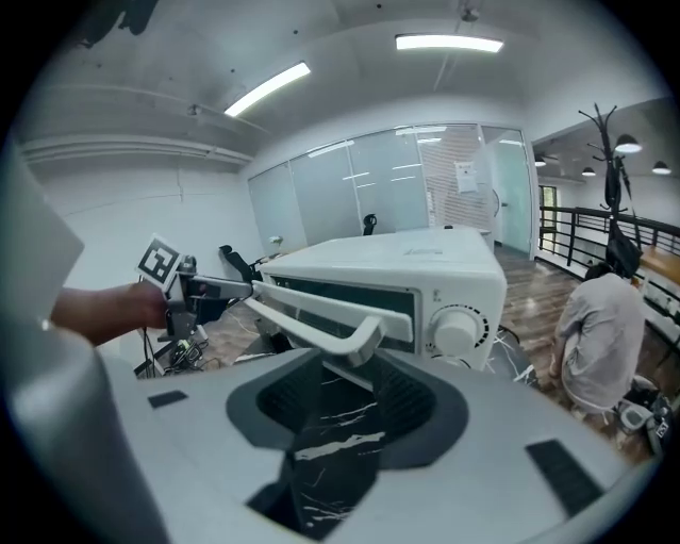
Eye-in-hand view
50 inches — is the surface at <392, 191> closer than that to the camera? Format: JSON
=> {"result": false}
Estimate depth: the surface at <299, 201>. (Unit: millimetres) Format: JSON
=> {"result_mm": 2748}
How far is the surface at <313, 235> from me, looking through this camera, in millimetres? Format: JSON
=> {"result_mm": 2905}
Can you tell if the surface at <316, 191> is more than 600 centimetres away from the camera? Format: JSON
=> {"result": false}
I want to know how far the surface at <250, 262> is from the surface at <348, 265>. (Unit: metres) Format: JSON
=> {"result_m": 3.54}
